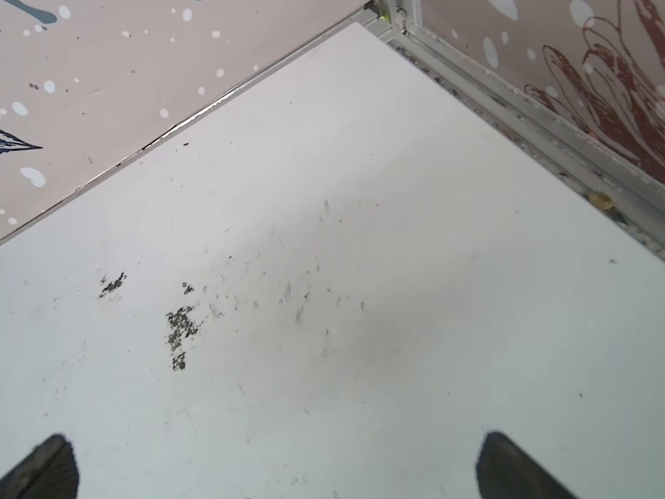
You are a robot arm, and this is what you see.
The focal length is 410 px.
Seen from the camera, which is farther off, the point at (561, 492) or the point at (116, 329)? point at (116, 329)
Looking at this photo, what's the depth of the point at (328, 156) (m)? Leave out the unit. 0.355
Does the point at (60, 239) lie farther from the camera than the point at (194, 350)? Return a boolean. true
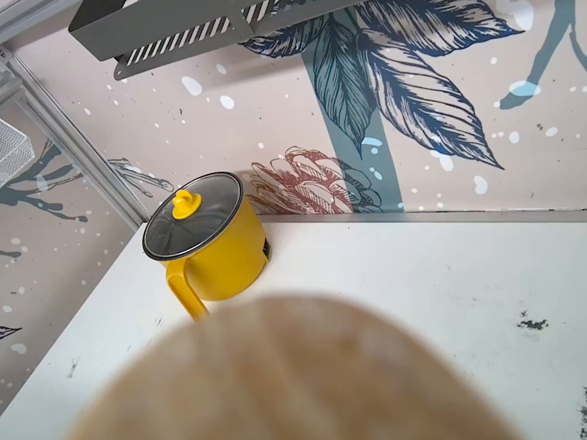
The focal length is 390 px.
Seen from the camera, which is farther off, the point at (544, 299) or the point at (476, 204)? point at (476, 204)
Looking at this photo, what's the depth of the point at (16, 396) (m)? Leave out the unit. 0.667
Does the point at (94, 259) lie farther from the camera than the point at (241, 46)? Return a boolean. true
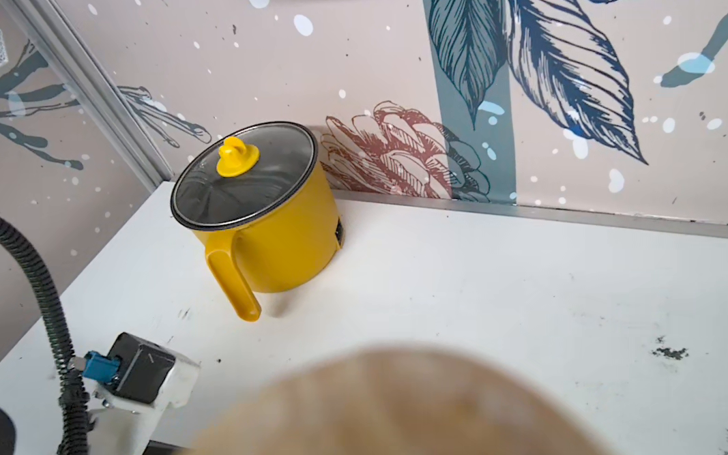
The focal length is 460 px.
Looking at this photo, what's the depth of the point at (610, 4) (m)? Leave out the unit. 0.408
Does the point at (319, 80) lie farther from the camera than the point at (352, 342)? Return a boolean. true
